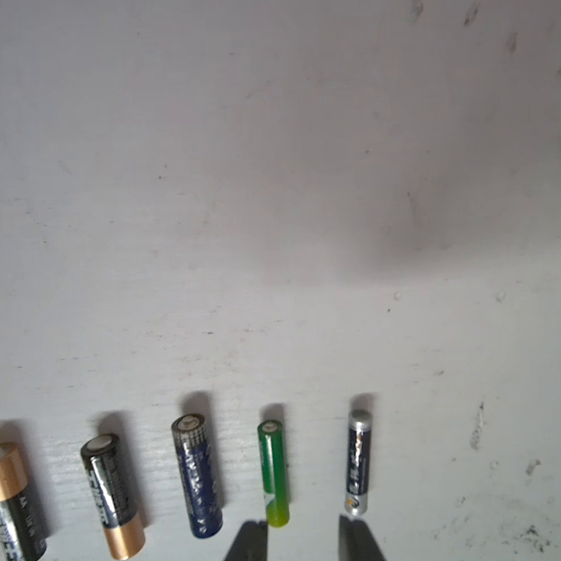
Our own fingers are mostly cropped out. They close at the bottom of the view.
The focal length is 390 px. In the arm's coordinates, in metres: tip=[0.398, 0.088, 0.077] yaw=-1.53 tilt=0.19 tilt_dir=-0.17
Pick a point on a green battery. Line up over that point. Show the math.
Green battery: pixel (274, 479)
Where the gripper would land: (293, 406)
Error right in the image: about -0.007 m
Error up in the image: about -0.027 m
Image right, in the arm's axes = (cos(yaw), sin(yaw)) = (cos(-1.53), sin(-1.53)) = (0.041, -0.999)
Image up, in the arm's axes = (-sin(yaw), cos(yaw)) = (0.999, 0.041)
Move = error right * image right + error up * image up = -0.007 * (0.041, -0.999) + (-0.027) * (0.999, 0.041) = (-0.027, 0.006) m
Target = tip + move = (0.398, 0.088) + (-0.027, 0.006) = (0.371, 0.094) m
Distance to move = sqrt((-0.027)^2 + 0.006^2) = 0.028 m
Lined up to begin with (within 0.02 m)? 0.028 >= 0.02, so no
